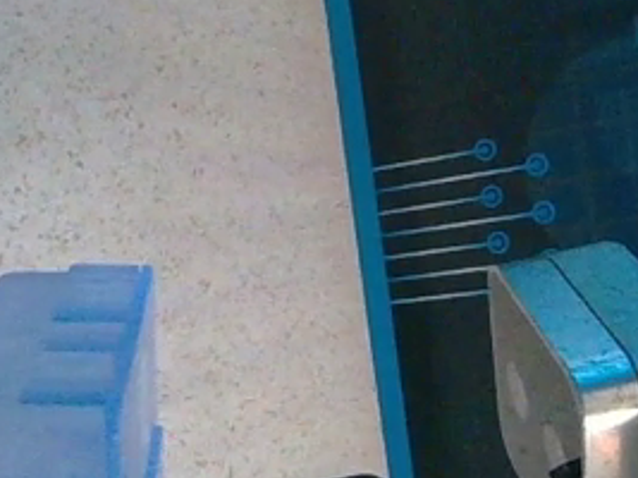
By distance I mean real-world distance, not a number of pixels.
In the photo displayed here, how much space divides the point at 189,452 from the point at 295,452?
0.357 ft

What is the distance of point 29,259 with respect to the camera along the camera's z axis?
0.414 m

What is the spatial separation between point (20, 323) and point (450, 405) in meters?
0.651

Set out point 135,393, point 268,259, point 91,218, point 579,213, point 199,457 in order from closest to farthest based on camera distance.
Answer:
point 135,393 < point 91,218 < point 199,457 < point 268,259 < point 579,213

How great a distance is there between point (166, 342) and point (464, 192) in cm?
32.5

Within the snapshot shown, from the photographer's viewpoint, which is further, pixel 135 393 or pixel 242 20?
pixel 242 20

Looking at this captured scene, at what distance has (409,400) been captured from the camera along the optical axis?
2.487 feet

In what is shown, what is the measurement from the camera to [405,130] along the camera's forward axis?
2.477 ft

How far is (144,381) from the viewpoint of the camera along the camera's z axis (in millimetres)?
126

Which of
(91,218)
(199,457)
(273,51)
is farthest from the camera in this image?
(273,51)

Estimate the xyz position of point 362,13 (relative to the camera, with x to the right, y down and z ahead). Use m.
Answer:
(0.036, -0.188, 0.771)

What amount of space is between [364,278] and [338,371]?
4.42 inches

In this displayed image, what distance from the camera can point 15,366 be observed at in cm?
11.0

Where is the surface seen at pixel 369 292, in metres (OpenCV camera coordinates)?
(0.041, 0.043, 0.749)

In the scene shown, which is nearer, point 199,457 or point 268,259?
point 199,457

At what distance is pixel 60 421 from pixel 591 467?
0.072 meters

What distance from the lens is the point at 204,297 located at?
524 mm

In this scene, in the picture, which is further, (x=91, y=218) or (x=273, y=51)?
(x=273, y=51)

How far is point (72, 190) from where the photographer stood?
444 millimetres

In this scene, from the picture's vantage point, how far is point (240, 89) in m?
0.588

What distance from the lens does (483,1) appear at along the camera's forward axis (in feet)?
2.365

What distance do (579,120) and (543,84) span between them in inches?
1.55

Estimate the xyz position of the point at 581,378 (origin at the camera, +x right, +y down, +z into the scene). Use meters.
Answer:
(0.036, 0.019, 0.126)
